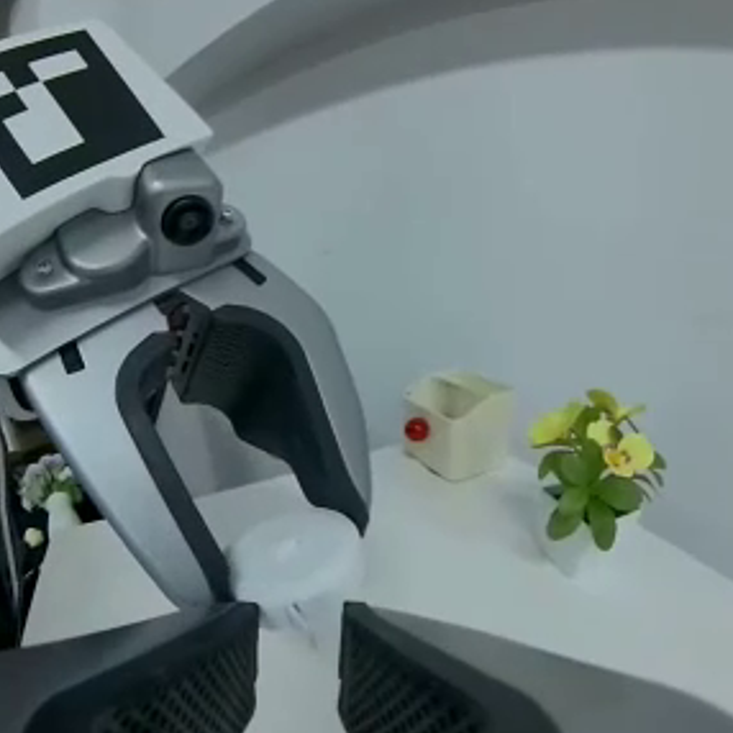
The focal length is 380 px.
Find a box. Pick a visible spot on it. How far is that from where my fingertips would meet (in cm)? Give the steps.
Where the fingertips would meet: at (289, 598), depth ~ 10.7 cm
Box: at (454, 421), depth ~ 43.8 cm
Forward = object depth - fingertip depth = 43.8 - 10.7 = 33.1 cm
Right of the fingertips ~ 17.3 cm
Down from the fingertips ~ -4.7 cm
Distance = sqrt(forward**2 + right**2 + down**2) = sqrt(33.1**2 + 17.3**2 + (-4.7)**2) = 37.6 cm
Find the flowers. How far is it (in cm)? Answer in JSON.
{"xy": [595, 462], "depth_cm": 25.7}
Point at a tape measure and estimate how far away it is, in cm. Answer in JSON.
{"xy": [298, 557], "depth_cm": 12.7}
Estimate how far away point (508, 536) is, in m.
0.366
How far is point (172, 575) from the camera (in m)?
0.116
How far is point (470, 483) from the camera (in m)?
0.464
